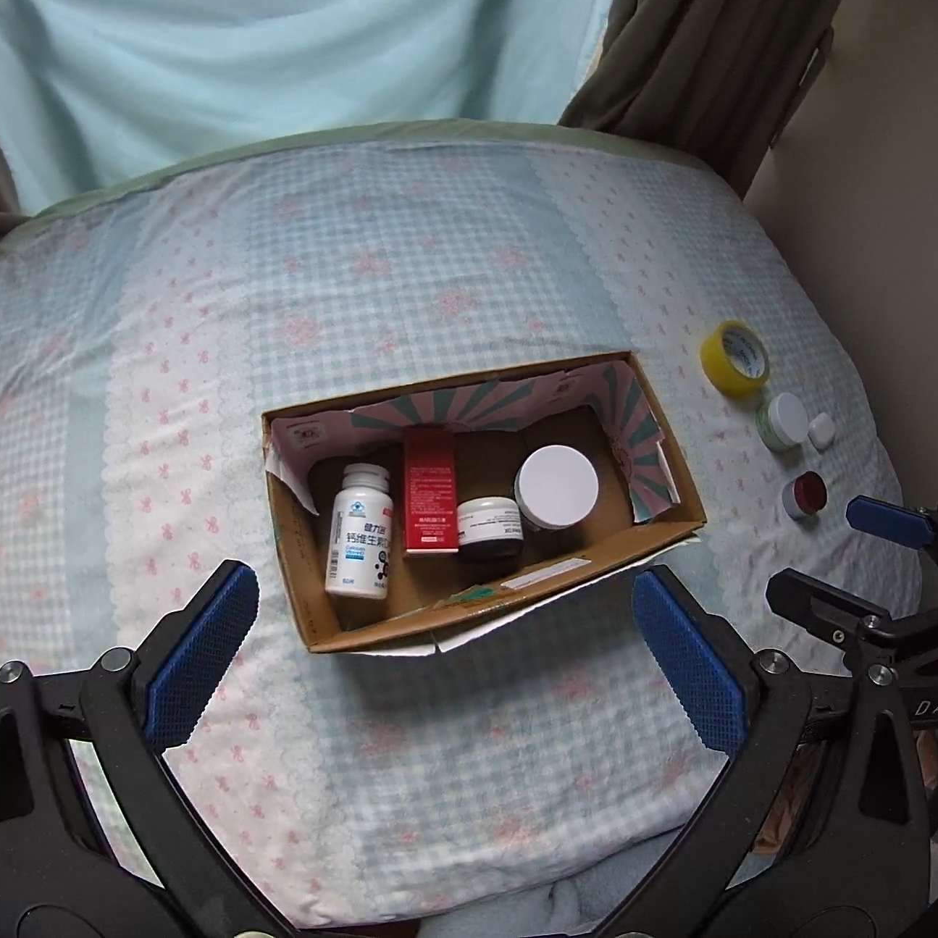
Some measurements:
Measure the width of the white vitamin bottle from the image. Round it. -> 5cm
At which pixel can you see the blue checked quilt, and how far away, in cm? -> (447,250), 51cm
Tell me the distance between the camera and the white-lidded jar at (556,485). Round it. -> 36cm
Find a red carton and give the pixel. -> (429,499)
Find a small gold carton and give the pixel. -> small gold carton not visible
